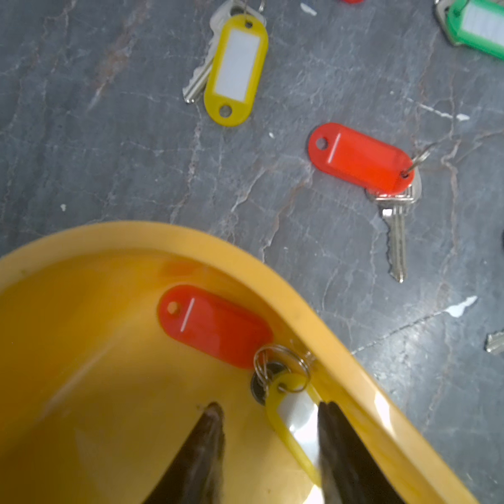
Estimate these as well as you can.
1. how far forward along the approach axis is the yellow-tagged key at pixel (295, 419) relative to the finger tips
About 0.011 m
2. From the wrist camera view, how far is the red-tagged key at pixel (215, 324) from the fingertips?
About 0.039 m
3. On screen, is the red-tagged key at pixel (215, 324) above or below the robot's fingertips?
Above
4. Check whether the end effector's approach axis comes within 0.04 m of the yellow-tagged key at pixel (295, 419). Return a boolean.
True
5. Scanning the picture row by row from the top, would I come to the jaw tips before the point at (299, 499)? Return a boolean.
True
